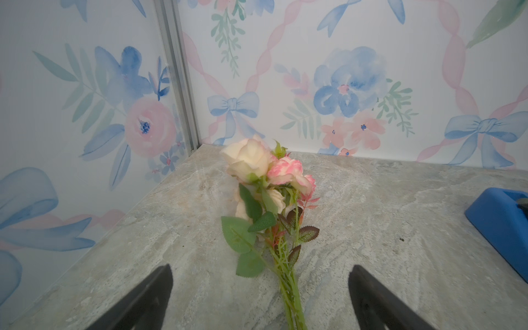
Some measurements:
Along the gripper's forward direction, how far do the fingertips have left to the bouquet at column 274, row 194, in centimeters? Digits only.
14.2
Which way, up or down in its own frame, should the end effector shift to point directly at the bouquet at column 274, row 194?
down
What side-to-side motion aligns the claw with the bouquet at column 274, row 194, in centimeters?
right by 1.8
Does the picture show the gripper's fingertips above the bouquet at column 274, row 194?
no
